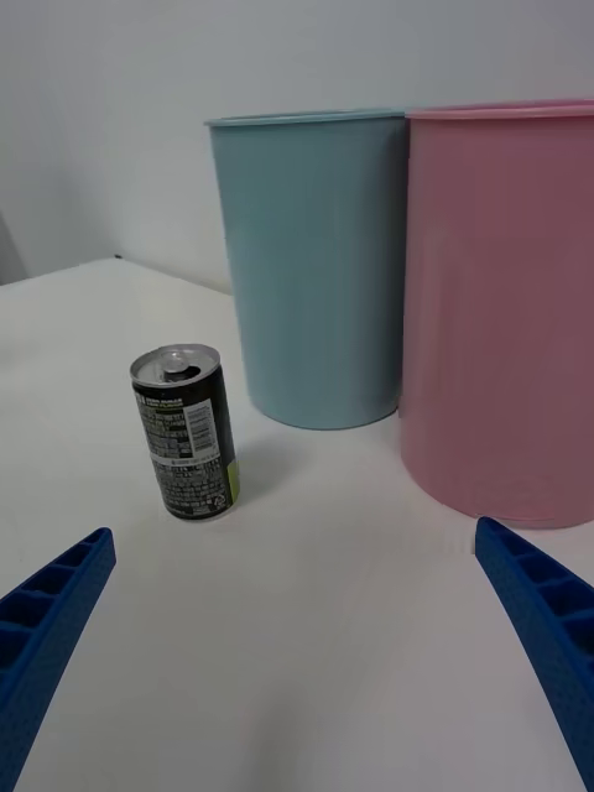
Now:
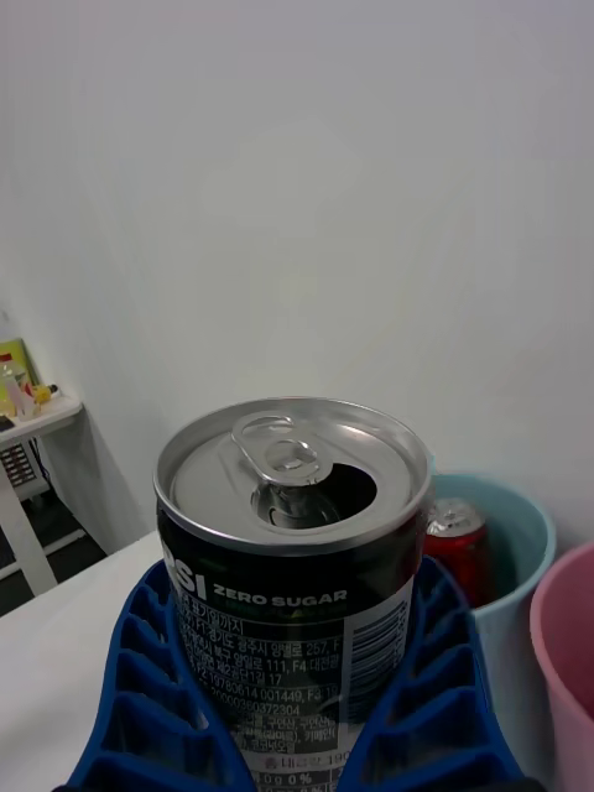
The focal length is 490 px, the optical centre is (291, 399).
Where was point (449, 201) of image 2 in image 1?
out of view
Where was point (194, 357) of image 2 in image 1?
[111, 60]
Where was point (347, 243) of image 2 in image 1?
out of view
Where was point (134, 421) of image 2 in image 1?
[38, 176]
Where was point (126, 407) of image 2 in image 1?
[30, 160]
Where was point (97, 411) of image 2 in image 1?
out of view
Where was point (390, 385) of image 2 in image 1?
[315, 38]
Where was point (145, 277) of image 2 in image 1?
out of view
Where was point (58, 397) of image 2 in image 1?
out of view
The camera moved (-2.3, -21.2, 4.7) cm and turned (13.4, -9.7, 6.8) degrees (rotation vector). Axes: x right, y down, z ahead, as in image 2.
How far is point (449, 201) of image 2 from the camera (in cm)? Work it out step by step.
Match in image 1: out of view, so can't triangulate
Depth ≈ 34.0 cm
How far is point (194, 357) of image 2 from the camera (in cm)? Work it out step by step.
Match in image 1: (111, 60)
Lens distortion: too large to triangulate
Depth ≈ 75.8 cm
